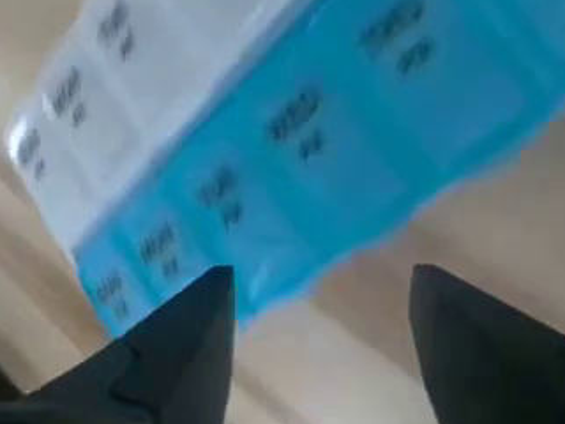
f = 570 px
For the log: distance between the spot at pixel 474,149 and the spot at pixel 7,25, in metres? Around 0.186 m
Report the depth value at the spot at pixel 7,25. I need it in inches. Around 8.4 in
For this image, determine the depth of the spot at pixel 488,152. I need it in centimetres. Around 10.2 cm
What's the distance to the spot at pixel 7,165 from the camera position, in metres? Around 0.234 m
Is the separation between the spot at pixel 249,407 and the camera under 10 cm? No
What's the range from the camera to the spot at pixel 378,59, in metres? Around 0.108 m
